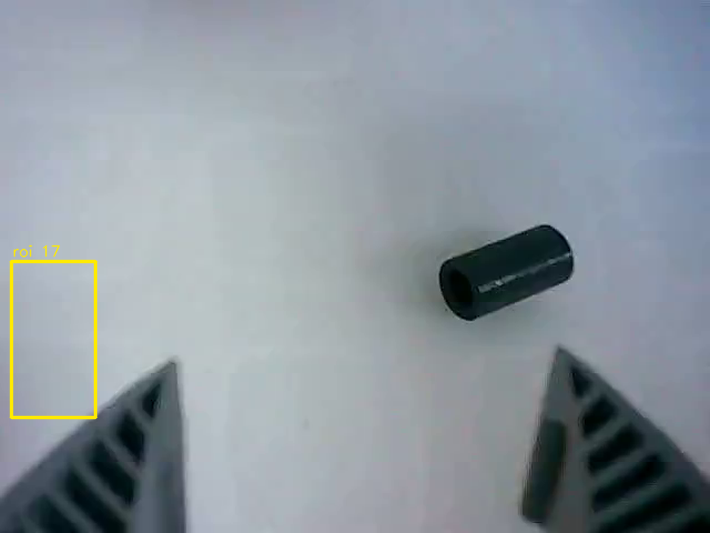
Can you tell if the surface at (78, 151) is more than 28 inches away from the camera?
Nope.
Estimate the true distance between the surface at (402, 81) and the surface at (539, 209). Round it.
The straight-line distance between the surface at (402, 81) and the surface at (539, 209) is 4 inches.
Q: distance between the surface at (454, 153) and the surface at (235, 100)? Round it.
Taking depth into account, the surface at (454, 153) and the surface at (235, 100) are 5 inches apart.
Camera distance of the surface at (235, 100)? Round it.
The estimated depth of the surface at (235, 100) from the camera is 10 inches.
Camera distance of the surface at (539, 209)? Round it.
The surface at (539, 209) has a depth from the camera of 10 inches.
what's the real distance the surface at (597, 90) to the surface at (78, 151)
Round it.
The surface at (597, 90) and the surface at (78, 151) are 11 inches apart.
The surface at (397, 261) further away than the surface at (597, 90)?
Yep.
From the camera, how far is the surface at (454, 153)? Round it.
The surface at (454, 153) lies at roughly 10 inches from the camera.
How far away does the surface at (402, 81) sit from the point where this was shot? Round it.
The image puts the surface at (402, 81) at a depth of 10 inches.
